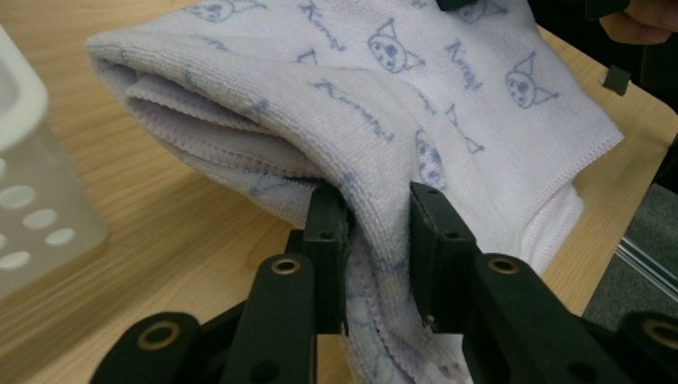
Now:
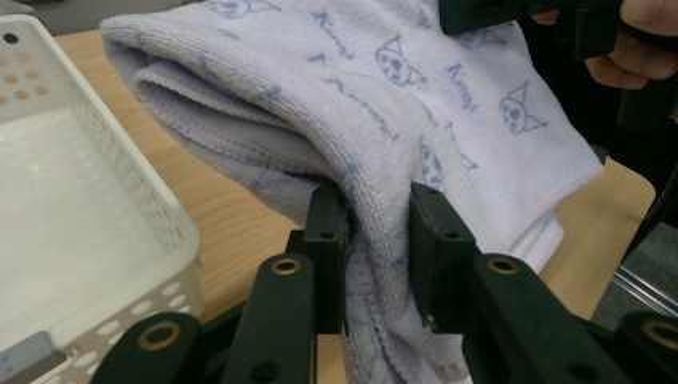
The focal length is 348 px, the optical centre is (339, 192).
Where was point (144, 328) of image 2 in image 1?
on the gripper
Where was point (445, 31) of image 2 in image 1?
moved
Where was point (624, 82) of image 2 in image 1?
moved
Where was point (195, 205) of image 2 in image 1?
[109, 103]
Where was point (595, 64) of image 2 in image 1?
moved
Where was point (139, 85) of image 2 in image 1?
moved
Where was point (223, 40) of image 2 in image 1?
moved
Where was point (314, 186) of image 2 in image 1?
moved
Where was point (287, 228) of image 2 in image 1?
hidden
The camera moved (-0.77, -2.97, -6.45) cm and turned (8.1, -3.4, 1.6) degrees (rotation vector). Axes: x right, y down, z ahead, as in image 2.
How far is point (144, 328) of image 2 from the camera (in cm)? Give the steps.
Match in image 1: it moves with the camera, so can't triangulate
Estimated depth ≈ 5.8 cm
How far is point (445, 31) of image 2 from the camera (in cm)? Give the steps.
Match in image 1: it moved, so can't triangulate
Estimated depth ≈ 18.0 cm
